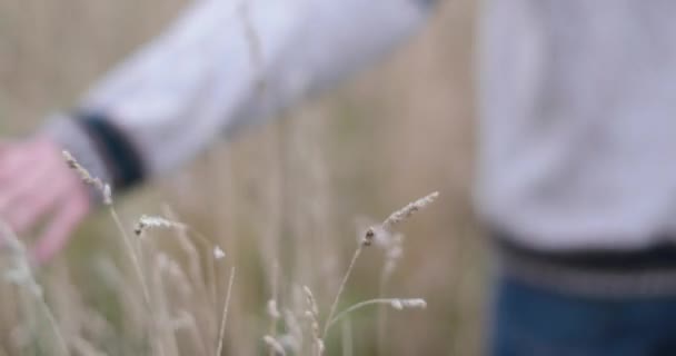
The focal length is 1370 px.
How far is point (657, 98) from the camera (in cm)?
144.7
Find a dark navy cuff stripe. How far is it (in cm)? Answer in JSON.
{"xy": [113, 149], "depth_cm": 131.4}
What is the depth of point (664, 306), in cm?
153.3
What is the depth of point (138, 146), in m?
1.333
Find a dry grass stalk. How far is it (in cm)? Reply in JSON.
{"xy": [115, 217], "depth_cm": 92.2}
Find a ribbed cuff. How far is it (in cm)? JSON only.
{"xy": [78, 148], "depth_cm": 130.0}
